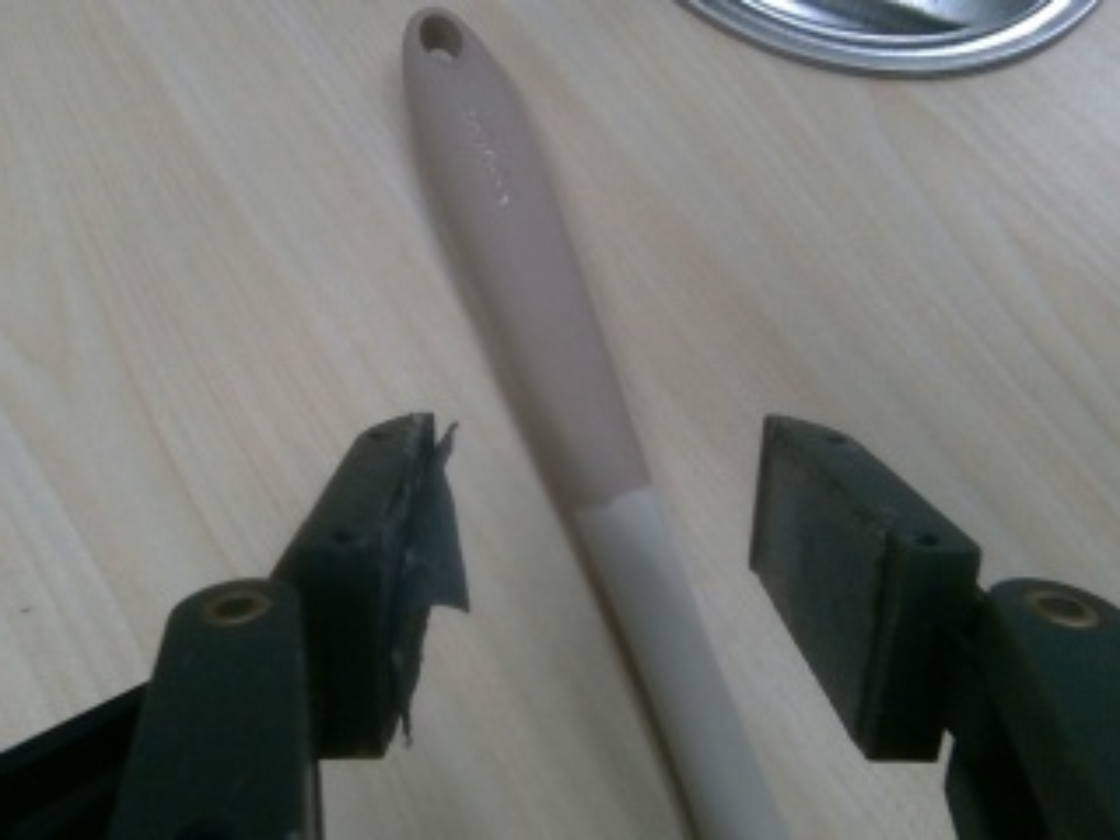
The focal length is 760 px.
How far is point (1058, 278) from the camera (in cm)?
17.4
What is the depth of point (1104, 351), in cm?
16.8
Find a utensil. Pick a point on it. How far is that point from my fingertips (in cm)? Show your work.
Where the fingertips would meet: pixel (587, 463), depth ≈ 11.2 cm
Utensil: pixel (540, 330), depth ≈ 16.0 cm
Forward = object depth − fingertip depth = 16.0 − 11.2 = 4.8 cm
Right of the fingertips ≈ -0.6 cm
Down from the fingertips ≈ -2.5 cm
Total distance = √(forward² + right² + down²) = √(4.8² + (-0.6)² + (-2.5)²) = 5.4 cm
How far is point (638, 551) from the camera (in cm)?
14.5
